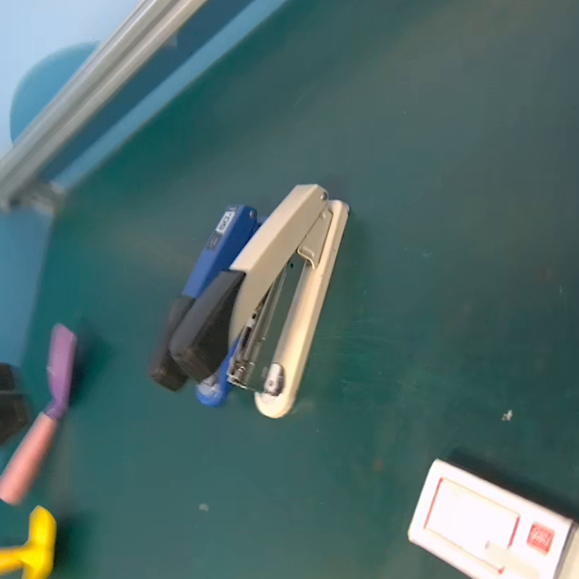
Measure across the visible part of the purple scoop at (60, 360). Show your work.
Real span ≈ 10.5 cm
Opposite edges: (54, 418), (65, 326)
Apparent span = √((65 − 54)² + (418 − 326)²) = 93 px
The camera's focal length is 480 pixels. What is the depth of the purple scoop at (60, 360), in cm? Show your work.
Distance from the camera = focal length × real span / apparent span = 480 × 10.5 / 93 = 54.2 cm
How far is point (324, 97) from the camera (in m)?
0.391
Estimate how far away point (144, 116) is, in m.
0.633
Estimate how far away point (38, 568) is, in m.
0.483
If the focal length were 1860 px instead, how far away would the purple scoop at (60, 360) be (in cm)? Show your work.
Distance from the camera = focal length × real span / apparent span = 1860 × 10.5 / 93 = 210.0 cm
